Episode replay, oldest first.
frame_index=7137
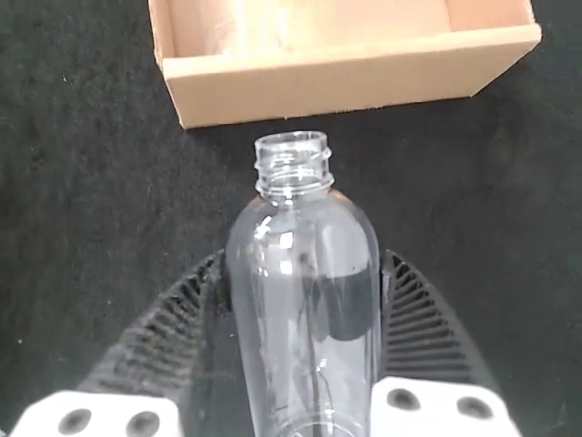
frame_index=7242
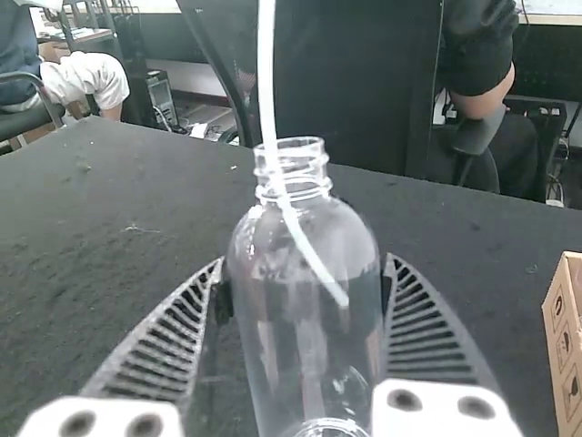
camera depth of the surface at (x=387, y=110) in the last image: 71.7 cm
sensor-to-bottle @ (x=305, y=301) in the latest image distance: 11.3 cm
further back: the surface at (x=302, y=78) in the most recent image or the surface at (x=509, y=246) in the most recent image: The surface at (x=302, y=78) in the most recent image
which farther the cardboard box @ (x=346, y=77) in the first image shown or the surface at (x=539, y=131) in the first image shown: The surface at (x=539, y=131) in the first image shown
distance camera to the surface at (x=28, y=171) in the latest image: 59.5 cm
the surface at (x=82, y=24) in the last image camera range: 212.4 cm
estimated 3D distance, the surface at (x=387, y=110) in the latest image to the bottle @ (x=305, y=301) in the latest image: 65.8 cm
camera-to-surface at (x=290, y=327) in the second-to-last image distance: 11.4 cm
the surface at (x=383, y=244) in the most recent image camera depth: 38.1 cm
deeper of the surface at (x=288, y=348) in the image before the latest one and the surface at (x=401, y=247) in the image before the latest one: The surface at (x=401, y=247) in the image before the latest one
